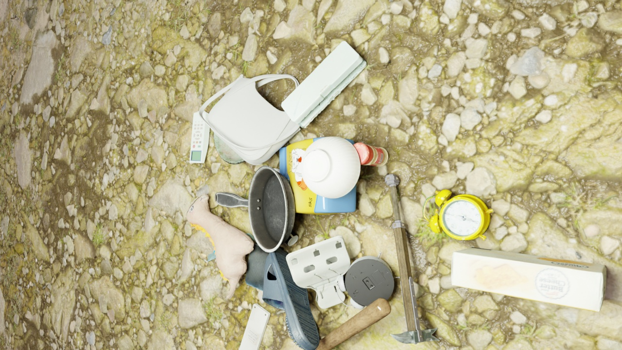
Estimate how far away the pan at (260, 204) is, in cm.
104.1
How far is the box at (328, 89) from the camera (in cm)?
95.8
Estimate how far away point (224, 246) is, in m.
1.092
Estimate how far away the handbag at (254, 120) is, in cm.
102.3
